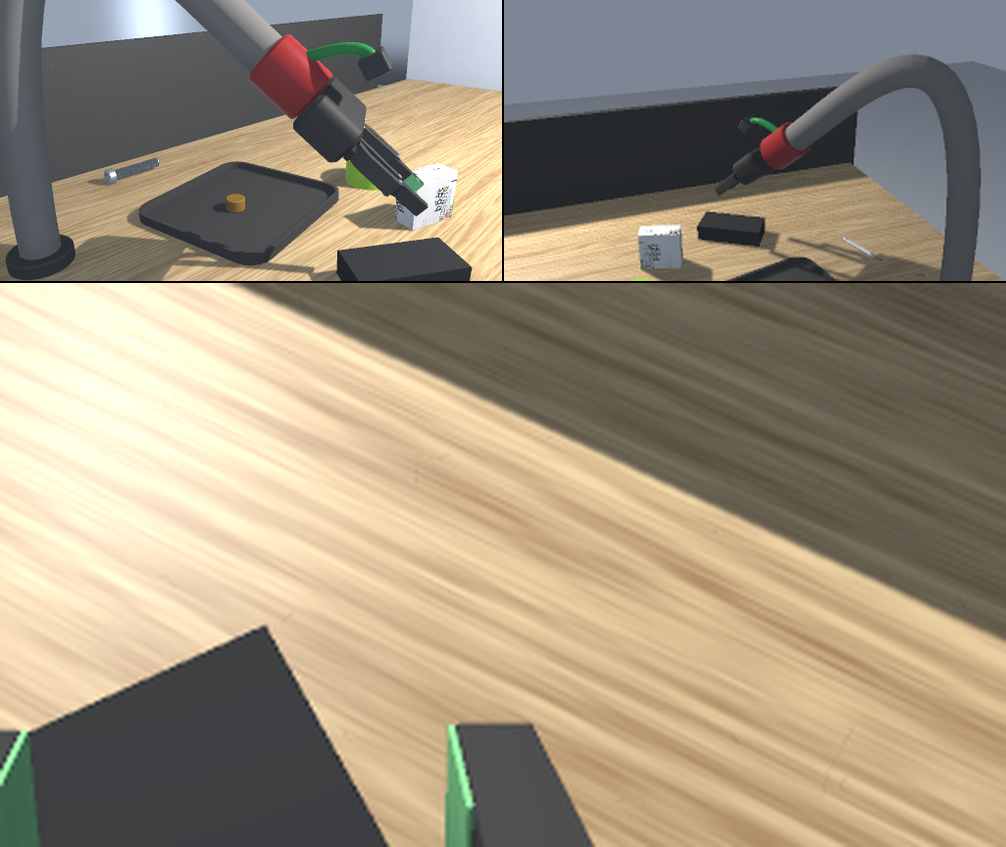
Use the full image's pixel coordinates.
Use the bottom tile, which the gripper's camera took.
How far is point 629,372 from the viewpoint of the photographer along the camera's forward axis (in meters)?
0.351

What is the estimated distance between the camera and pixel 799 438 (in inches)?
13.64

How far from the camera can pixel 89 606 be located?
0.297 metres

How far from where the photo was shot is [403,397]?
33.9cm

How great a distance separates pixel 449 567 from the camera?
31.5 centimetres

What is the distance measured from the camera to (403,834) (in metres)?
0.279

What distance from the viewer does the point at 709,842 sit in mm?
287
